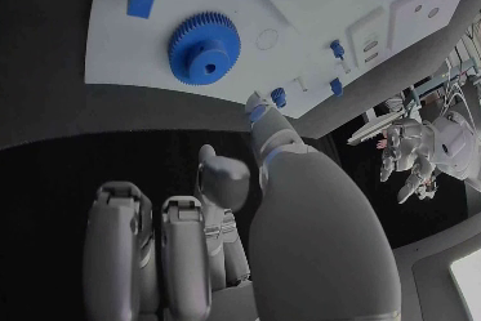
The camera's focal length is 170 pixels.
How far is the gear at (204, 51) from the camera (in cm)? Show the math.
Actual size ≈ 4.6 cm
Opposite edges: (204, 13), (204, 84)
Size in the image = 84 − 13 = 71 px
Distance from the camera = focal length × actual size ÷ size in the image = 170 × 4.6 ÷ 71 = 11.0 cm
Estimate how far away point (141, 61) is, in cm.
10.8
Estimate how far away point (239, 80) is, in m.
0.19
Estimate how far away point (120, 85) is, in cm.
11.7
